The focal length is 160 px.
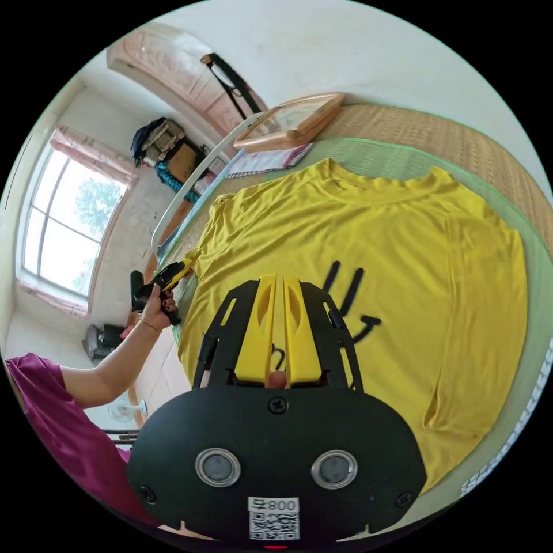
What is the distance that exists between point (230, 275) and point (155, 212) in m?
2.68

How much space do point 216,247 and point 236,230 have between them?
0.07m

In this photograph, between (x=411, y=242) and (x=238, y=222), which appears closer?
(x=411, y=242)

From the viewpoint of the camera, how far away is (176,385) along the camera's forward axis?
4.160ft

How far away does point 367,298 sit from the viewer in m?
0.20

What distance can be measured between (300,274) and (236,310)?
0.623ft

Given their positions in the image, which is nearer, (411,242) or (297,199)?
(411,242)

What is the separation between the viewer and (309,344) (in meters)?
0.07

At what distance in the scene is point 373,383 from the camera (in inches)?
6.35

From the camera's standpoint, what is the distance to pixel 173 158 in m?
1.26

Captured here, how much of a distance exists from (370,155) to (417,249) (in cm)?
24.4

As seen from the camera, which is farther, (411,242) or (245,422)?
(411,242)

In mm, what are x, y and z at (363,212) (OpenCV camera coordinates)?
(140, -113, 229)

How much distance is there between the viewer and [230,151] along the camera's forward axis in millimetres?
1376

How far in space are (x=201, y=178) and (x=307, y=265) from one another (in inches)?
76.68

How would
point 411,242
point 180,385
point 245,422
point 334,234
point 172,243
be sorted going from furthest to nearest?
point 180,385 > point 172,243 > point 334,234 > point 411,242 > point 245,422

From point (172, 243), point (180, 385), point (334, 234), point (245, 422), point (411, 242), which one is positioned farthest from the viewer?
point (180, 385)

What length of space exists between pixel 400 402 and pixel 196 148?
245.6 cm

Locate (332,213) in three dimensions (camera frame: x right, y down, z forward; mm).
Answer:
(95, -119, 261)

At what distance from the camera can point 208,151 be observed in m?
1.40

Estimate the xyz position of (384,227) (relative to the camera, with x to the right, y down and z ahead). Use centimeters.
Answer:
(16.1, -8.2, 20.5)

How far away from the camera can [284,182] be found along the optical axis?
1.134 ft

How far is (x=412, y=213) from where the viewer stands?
0.18 meters
